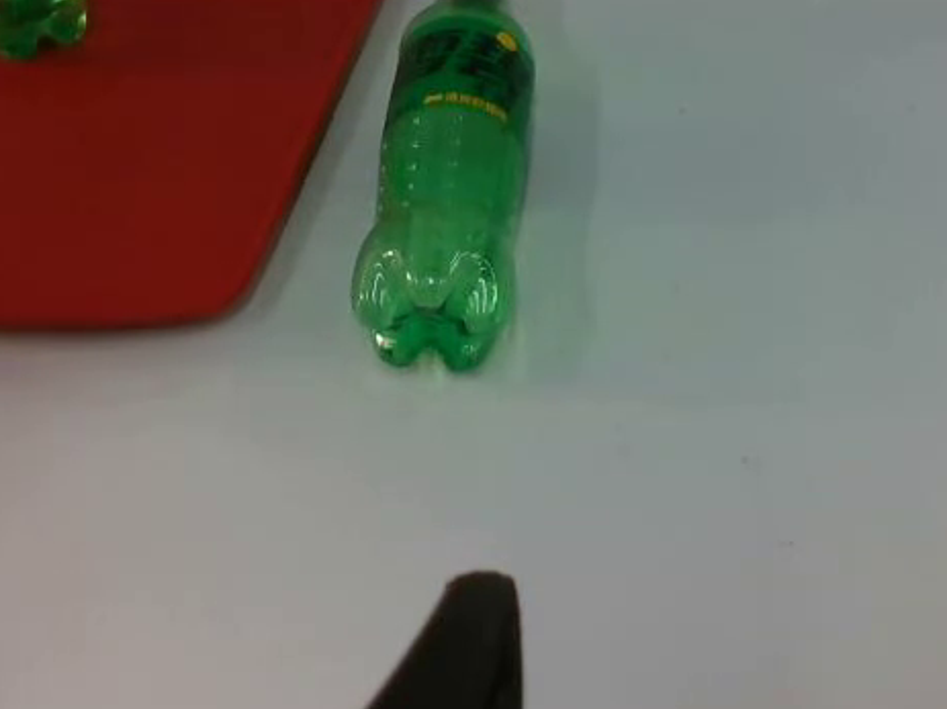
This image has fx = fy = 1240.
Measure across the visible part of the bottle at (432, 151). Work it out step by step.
Real size ≈ 6.0 cm
Endpoints: (382, 147), (526, 161)
Size in pixels = √((526 - 382)² + (161 - 147)²) = 145 px
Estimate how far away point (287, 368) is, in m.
0.49
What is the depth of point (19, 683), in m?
0.41
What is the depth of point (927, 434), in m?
0.47
